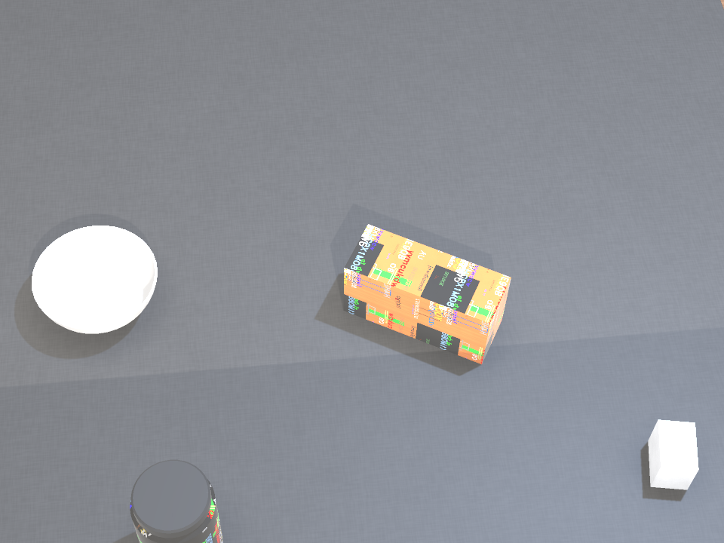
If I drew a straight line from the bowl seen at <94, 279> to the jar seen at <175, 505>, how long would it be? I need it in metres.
Approximately 0.37 meters.
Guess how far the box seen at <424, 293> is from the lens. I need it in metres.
1.33 meters or so.
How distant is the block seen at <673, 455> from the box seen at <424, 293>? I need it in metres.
0.30 meters
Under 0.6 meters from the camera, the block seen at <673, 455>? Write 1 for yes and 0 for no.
0
